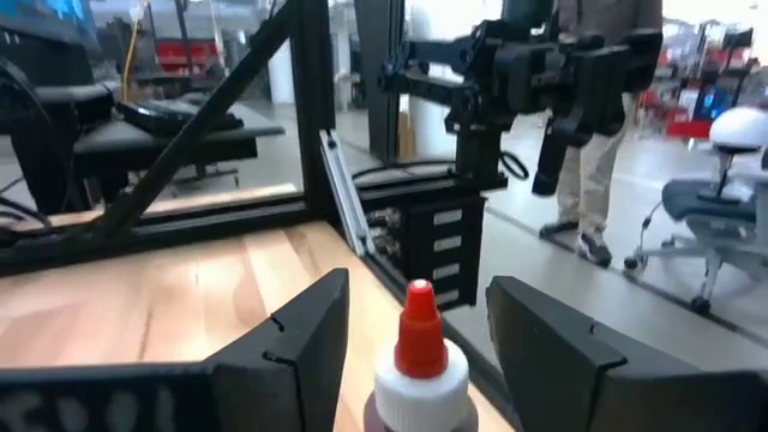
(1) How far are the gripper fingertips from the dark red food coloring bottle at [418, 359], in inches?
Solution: 0.8
